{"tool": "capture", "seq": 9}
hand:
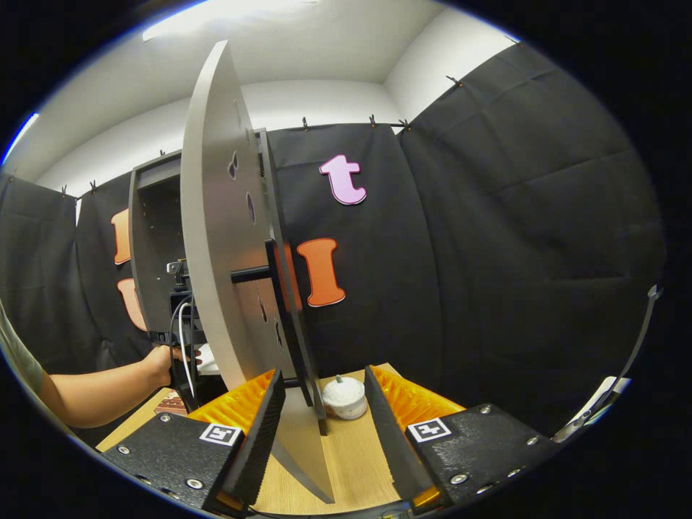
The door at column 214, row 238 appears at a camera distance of 13.2cm.
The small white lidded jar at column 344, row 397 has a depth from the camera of 53.3cm.
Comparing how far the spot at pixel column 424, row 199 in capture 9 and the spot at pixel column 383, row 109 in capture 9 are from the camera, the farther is the spot at pixel column 383, row 109 in capture 9.
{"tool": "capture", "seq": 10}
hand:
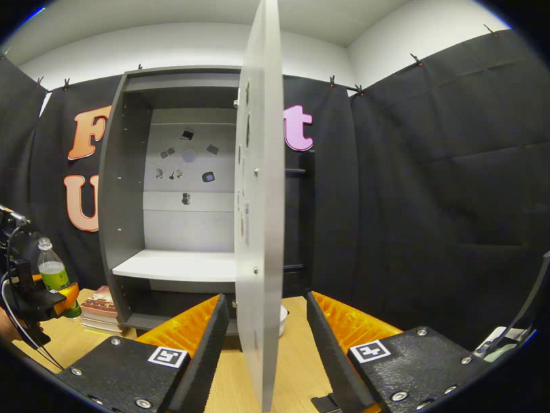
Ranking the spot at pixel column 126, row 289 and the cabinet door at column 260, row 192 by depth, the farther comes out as the spot at pixel column 126, row 289.
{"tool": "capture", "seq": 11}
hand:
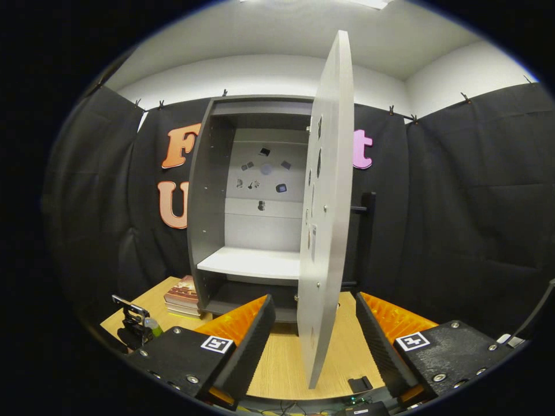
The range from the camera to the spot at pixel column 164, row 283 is 86.2cm.
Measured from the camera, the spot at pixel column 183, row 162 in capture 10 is 75.0cm away.
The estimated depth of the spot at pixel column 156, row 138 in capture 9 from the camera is 98.7cm.
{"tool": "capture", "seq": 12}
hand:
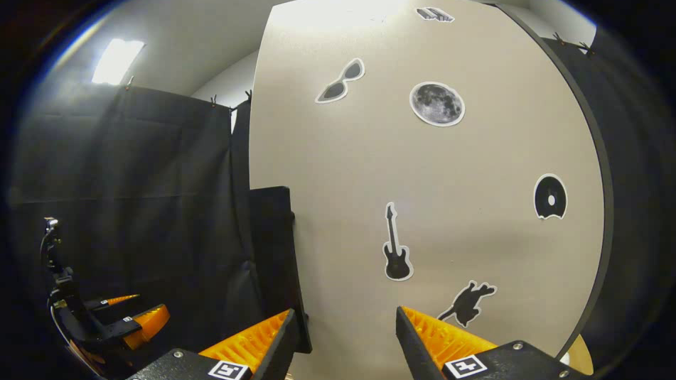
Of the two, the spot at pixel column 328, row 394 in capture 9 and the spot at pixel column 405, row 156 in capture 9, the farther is the spot at pixel column 405, row 156 in capture 9.
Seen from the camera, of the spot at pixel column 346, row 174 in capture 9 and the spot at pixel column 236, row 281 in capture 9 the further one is the spot at pixel column 346, row 174 in capture 9.
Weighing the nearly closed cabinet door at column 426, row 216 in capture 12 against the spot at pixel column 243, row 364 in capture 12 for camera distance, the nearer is the spot at pixel column 243, row 364 in capture 12.
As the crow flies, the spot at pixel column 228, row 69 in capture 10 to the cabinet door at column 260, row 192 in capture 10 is 55.1cm.
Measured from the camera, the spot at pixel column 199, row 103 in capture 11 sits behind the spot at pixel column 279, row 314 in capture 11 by 41.5cm.
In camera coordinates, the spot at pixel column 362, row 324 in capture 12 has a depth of 22.1cm.
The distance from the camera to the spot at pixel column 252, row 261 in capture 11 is 64.5cm.
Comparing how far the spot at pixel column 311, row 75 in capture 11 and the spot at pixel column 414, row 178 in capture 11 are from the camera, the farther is the spot at pixel column 311, row 75 in capture 11.
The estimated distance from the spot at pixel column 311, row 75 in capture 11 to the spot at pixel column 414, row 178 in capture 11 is 133.6cm.
